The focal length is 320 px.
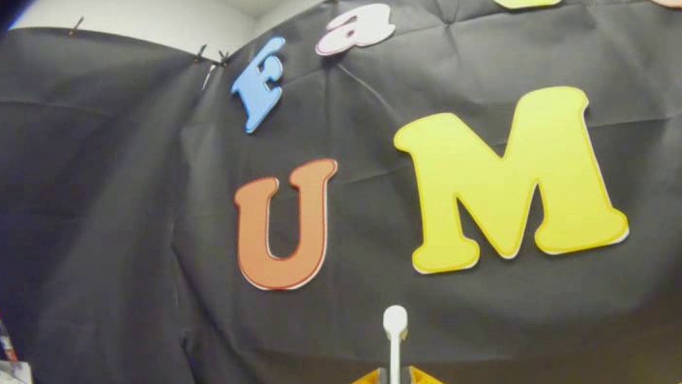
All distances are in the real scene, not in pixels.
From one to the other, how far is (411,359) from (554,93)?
58.6 centimetres

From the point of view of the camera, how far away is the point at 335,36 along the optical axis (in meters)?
0.784

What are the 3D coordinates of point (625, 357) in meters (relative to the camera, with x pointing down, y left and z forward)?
(0.268, -0.412, 0.240)

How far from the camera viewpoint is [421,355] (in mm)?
429

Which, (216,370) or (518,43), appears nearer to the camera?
(518,43)

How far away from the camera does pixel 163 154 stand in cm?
96.4

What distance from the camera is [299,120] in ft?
2.518

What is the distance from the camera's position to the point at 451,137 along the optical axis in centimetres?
51.8

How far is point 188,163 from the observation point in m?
0.992

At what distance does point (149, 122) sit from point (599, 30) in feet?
4.389

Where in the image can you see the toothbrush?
(395, 358)

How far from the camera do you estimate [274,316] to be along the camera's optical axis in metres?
0.626

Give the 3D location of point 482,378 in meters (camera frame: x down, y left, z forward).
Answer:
(0.336, -0.214, 0.368)

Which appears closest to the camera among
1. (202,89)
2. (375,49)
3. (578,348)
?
(578,348)

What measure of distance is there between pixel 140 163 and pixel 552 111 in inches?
44.62

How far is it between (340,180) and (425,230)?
0.223 meters

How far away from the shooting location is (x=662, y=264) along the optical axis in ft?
0.799

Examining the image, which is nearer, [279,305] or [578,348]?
[578,348]
